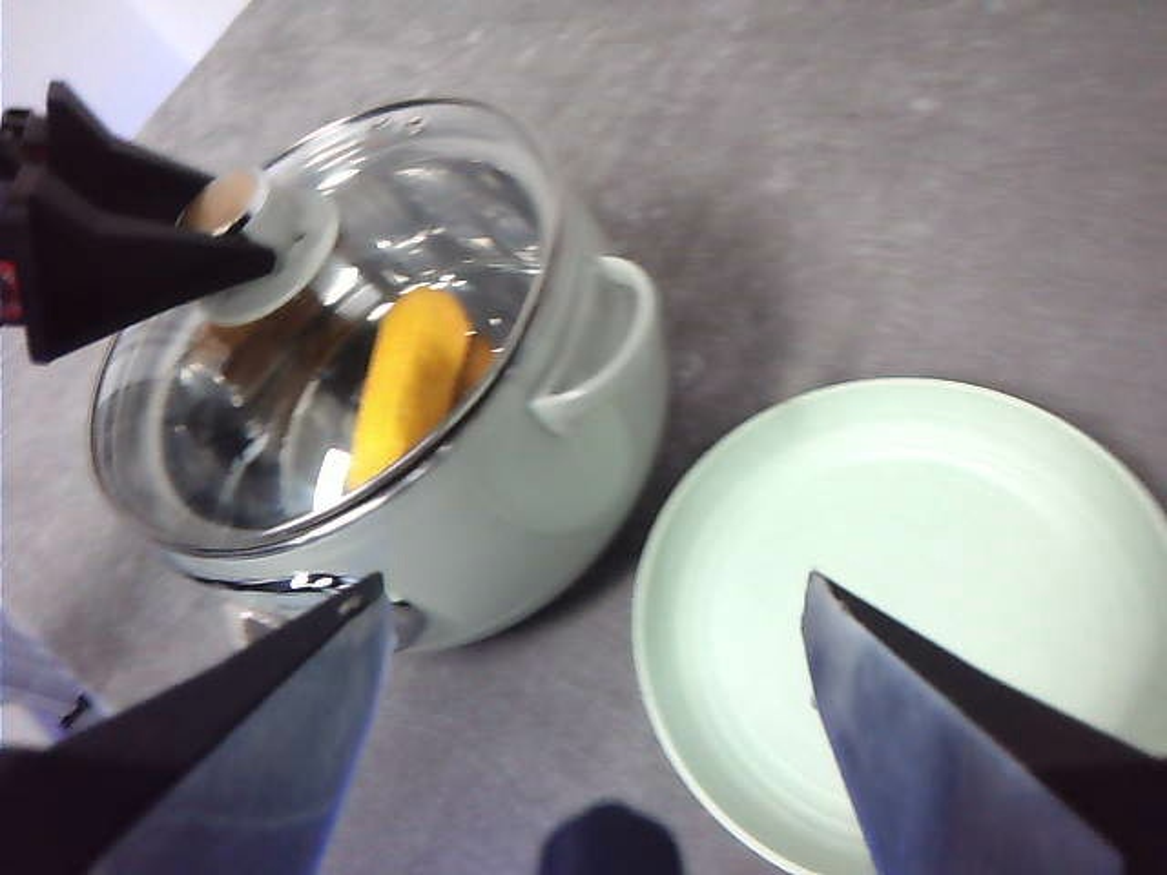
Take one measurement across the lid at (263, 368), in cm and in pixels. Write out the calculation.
Physical size ≈ 24.0 cm
Edge pixels: (114, 499), (526, 139)
Size in pixels = √((526 - 114)² + (499 - 139)²) = 547 px
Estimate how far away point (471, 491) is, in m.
0.311
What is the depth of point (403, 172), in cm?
44.7
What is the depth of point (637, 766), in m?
0.350
